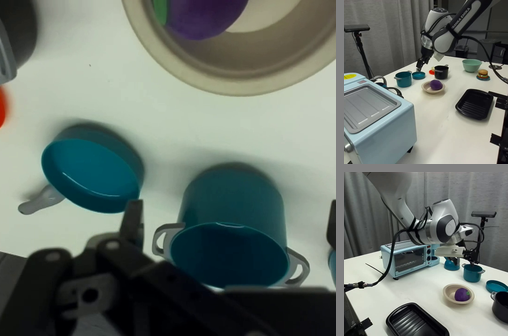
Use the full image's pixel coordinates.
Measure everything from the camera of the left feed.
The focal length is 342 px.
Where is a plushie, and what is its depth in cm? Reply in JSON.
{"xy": [204, 19], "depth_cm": 19.7}
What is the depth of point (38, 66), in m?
0.323
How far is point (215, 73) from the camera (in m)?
0.252
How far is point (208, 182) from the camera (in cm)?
34.4
